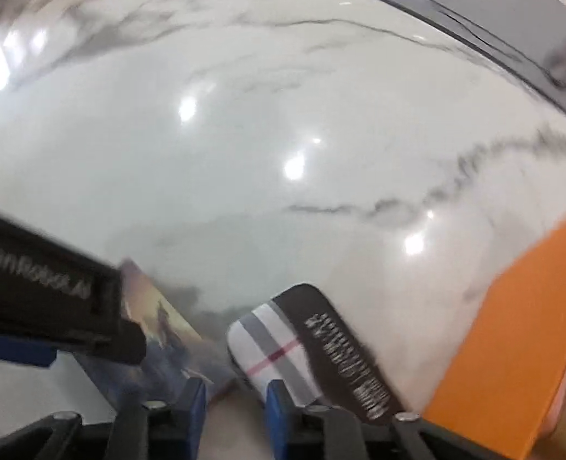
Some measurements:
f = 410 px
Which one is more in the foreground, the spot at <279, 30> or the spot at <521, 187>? the spot at <521, 187>
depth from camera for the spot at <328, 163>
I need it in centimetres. about 27.8 centimetres
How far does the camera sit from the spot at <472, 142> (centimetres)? about 31.1 centimetres
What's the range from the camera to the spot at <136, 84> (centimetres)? about 30.6 centimetres
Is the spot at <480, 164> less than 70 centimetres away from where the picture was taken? yes
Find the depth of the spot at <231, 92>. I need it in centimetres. about 30.6 centimetres
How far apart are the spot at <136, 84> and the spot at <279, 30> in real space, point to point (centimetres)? about 14.6 centimetres
